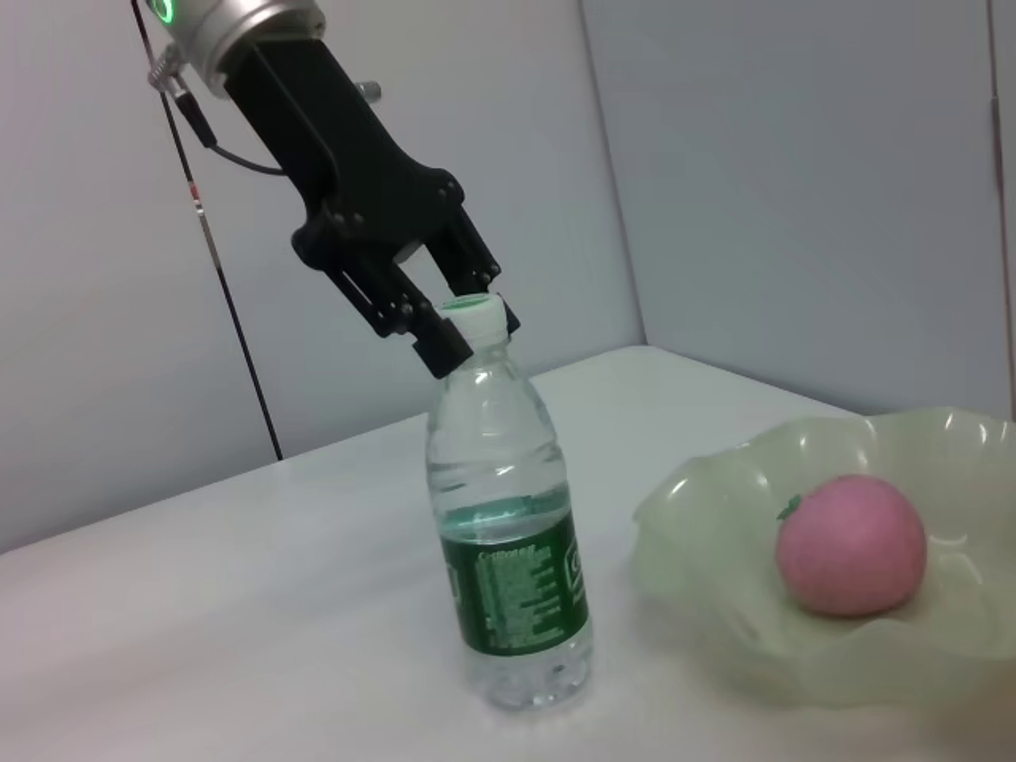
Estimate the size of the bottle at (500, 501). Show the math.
Actual size ≈ 18.6 cm
Opposite edges: (467, 298), (535, 708)
Size in pixels = √((535 - 467)² + (708 - 298)²) = 416 px
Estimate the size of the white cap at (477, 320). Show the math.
Actual size ≈ 2.2 cm
Opposite edges: (456, 326), (506, 314)
Size in pixels = √((506 - 456)² + (326 - 314)²) = 51 px
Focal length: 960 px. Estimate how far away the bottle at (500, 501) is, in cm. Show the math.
Distance from the camera = focal length · actual size / size in pixels = 960 · 18.6 / 416 = 42.9 cm
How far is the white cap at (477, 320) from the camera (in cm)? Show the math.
Distance from the camera = focal length · actual size / size in pixels = 960 · 2.2 / 51 = 41.4 cm
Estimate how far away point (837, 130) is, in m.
0.61
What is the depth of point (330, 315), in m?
0.83
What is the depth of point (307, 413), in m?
0.85
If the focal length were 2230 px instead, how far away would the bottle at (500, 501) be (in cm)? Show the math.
Distance from the camera = focal length · actual size / size in pixels = 2230 · 18.6 / 416 = 99.7 cm
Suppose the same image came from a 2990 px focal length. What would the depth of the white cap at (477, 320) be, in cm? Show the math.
Distance from the camera = focal length · actual size / size in pixels = 2990 · 2.2 / 51 = 129.0 cm
